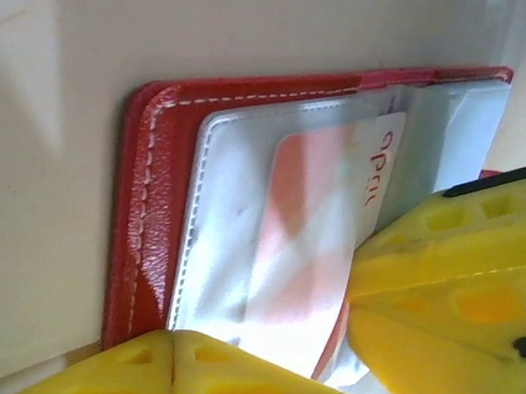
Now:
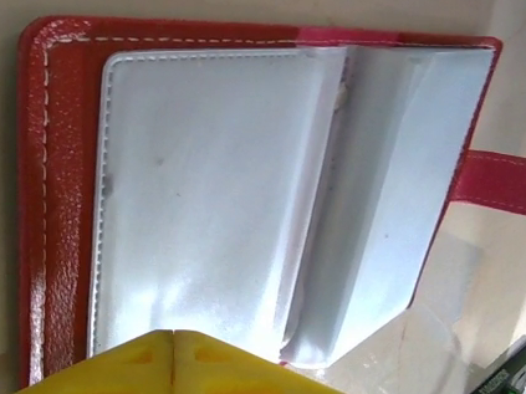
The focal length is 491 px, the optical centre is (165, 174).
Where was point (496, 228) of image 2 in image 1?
hidden
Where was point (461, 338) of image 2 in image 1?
hidden
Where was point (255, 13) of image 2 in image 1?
[326, 58]
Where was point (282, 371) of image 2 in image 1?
on the gripper
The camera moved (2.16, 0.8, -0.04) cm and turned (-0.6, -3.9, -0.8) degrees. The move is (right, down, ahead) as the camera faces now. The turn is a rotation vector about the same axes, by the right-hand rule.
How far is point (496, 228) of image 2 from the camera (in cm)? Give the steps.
Match in image 1: hidden, so can't triangulate
Depth ≈ 24.2 cm
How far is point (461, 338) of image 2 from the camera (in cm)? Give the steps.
Match in image 1: hidden, so can't triangulate
Depth ≈ 28.1 cm
